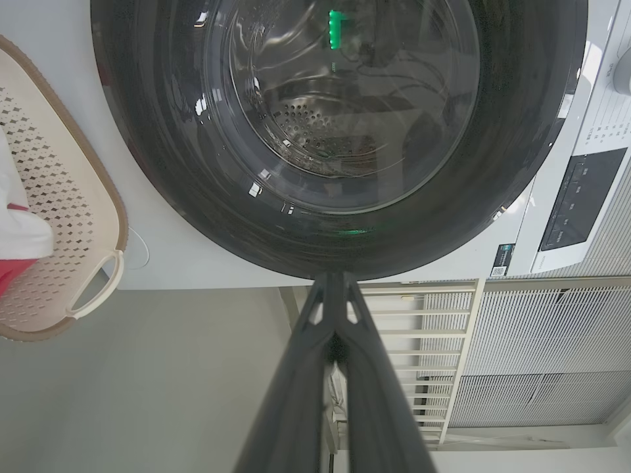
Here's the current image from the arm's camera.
(1) What is the distance between the camera and the spot at <41, 140>? Measure in centimetres. A rough figure will do. Number only.
Solution: 43
(2) Relative to the camera, is the spot at <449, 55> farther off than the spot at <252, 258>? Yes or no?
Solution: no
(3) How far into the scene is the spot at <462, 318>, counting from the camera? Measure in centimetres. A rough figure will do. Number only.
Solution: 181
(4) Camera-to-spot at <188, 159> range? Measure in centimetres. A rough figure will do. Number only.
Solution: 42
(5) Estimate the distance from the camera to the spot at <209, 259>. Measure in centimetres. A rough figure will do. Number only.
Solution: 52
(6) Need depth of the spot at <624, 112> from the camera. Measure in centimetres. A rough figure will do. Number only.
Solution: 36
